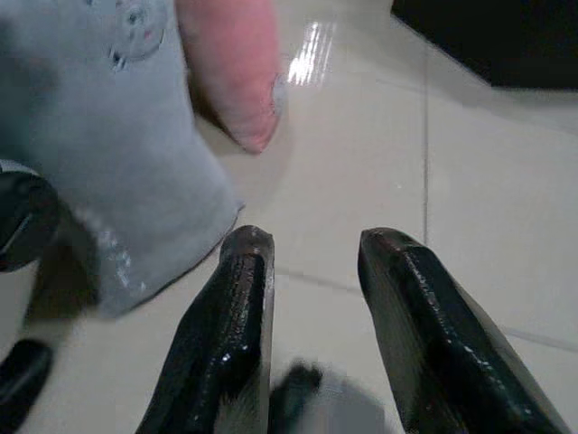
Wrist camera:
how much deeper in the frame is the surface at [298, 192] than the surface at [25, 419]
[centimetres] Round it. Write numbers in words.
Twenty-three centimetres.
Tell me the distance from the viewpoint to the surface at [135, 307]. [centimetres] Round it. Write numbers in words.
Fifty-three centimetres.
Could you tell me how far apart the surface at [400, 264] and the surface at [296, 385] really are? [centimetres] Round it. Write numbers in words.
Forty-seven centimetres.
Estimate the distance from the camera to the surface at [568, 152]. [centimetres] Round it. Write numbers in words.
Eighty-two centimetres.
